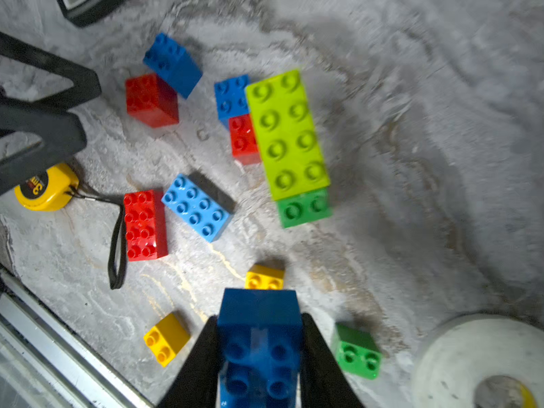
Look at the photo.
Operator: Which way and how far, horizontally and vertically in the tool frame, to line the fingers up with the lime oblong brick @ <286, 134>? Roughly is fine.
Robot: Right: 13 mm, up: 62 mm.
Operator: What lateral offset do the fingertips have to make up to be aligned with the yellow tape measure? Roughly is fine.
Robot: Left: 224 mm.
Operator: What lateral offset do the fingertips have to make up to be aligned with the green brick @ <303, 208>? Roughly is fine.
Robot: Right: 25 mm.
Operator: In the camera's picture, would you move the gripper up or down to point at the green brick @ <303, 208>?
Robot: Up.
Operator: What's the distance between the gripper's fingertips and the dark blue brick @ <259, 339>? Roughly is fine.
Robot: 13 mm.
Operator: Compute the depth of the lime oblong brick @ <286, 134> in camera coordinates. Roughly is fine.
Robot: 126 mm.
